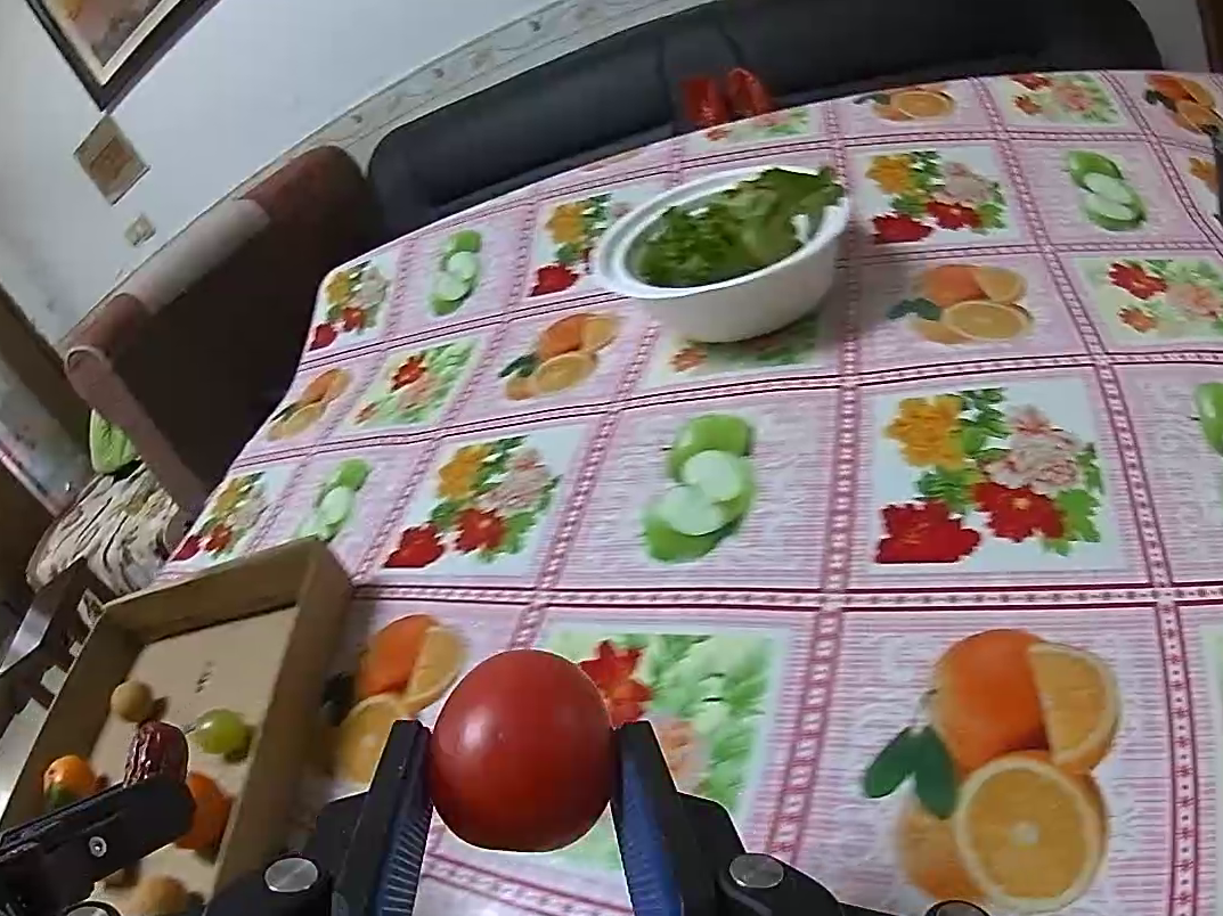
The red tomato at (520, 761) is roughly 1 inch across.
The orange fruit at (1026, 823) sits 6 inches from the camera.
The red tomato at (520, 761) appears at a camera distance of 4 inches.
